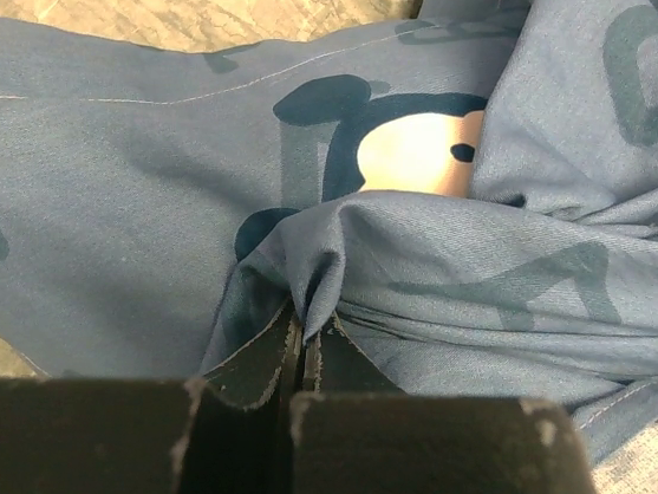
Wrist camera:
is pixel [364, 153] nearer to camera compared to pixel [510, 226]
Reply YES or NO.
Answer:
NO
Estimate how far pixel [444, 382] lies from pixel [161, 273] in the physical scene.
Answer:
119 millimeters
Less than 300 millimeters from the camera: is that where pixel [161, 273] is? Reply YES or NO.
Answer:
YES
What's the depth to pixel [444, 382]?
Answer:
153 millimeters
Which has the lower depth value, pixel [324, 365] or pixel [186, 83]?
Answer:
Pixel [324, 365]
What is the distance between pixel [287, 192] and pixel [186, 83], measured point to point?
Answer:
78 millimeters
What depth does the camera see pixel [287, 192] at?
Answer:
196 millimeters
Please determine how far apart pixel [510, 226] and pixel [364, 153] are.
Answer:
75 millimeters
